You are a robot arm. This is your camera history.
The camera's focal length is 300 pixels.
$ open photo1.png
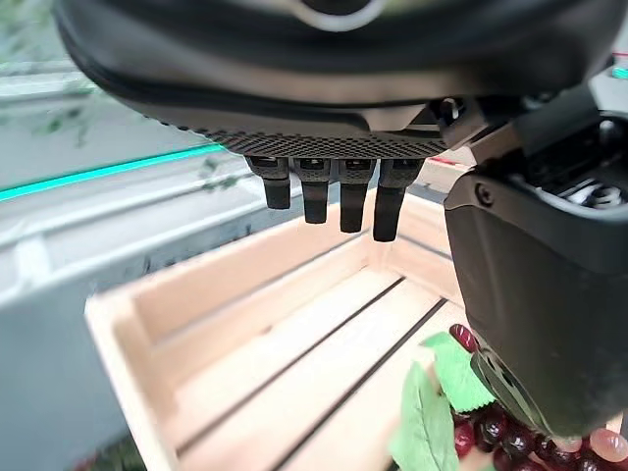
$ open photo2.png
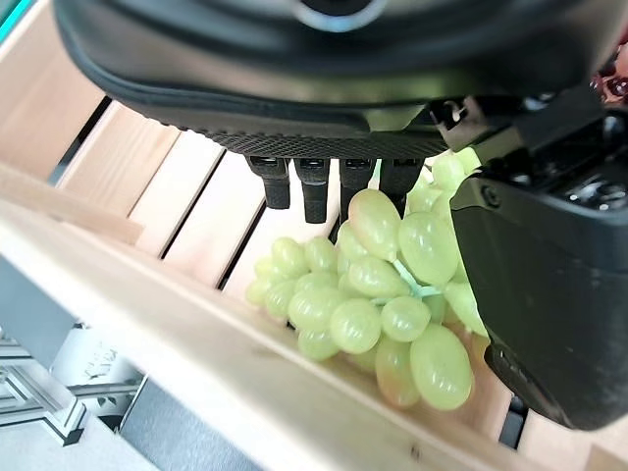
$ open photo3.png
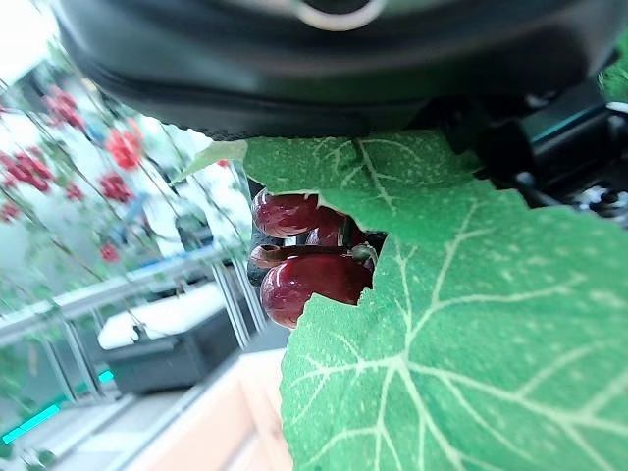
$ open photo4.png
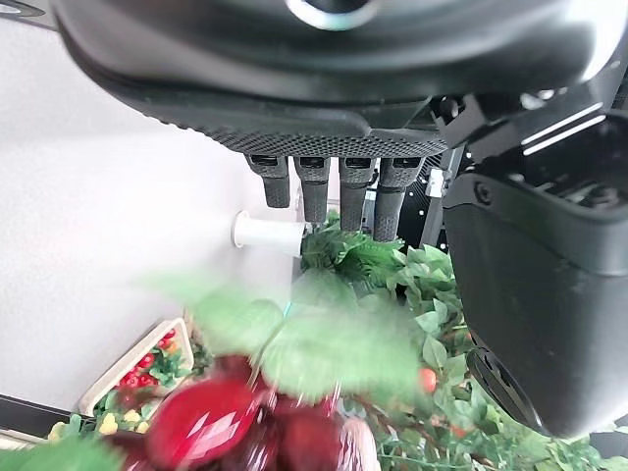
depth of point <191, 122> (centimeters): 6.1
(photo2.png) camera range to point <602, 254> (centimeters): 4.9
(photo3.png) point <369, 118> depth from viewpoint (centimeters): 6.2
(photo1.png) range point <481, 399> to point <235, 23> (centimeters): 27.2
